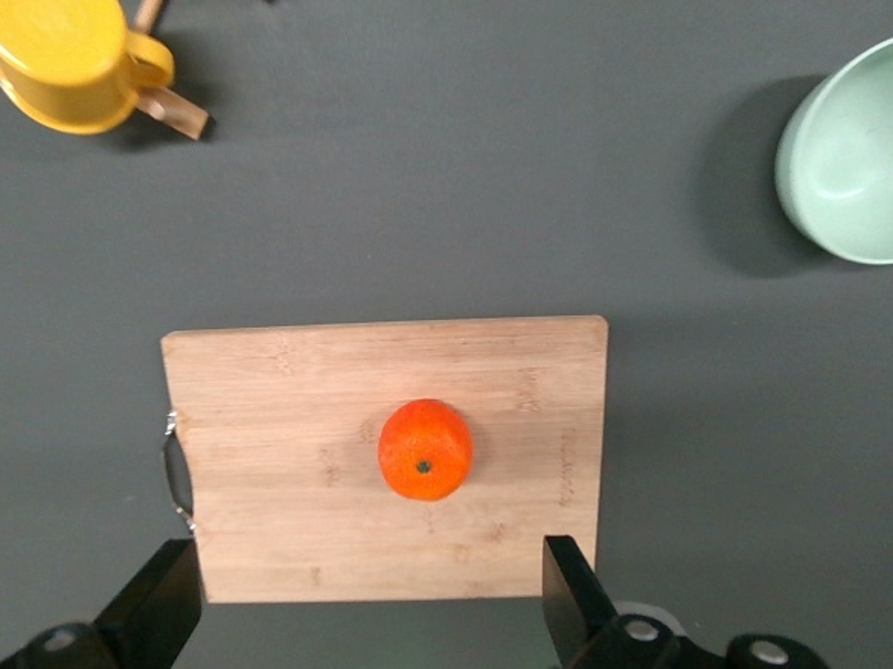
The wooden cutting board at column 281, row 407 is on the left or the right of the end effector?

left

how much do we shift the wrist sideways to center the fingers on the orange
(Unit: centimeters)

right 2.2

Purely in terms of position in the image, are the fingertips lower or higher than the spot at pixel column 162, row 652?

higher

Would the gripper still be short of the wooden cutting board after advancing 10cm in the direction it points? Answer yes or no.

yes

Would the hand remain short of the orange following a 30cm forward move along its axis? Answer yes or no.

no

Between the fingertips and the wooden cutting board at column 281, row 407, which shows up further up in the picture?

the wooden cutting board at column 281, row 407

